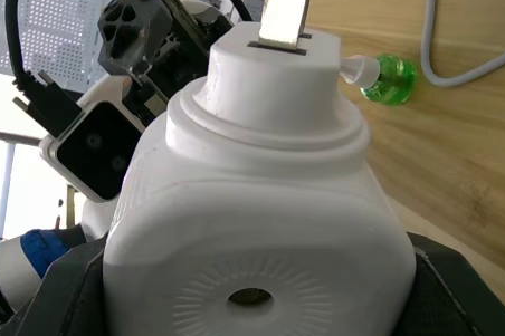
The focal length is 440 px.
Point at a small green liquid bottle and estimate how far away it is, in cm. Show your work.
Pixel: (393, 87)
Edges: (382, 103), (398, 57)
Span in pixels = sqrt((398 - 382)**2 + (103 - 57)**2) = 49 px
Physical span ~ 4.3 cm
Distance = focal length * physical span / span in pixels = 440 * 4.3 / 49 = 38.6 cm
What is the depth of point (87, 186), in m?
0.207
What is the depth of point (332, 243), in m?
0.071
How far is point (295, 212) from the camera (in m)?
0.069
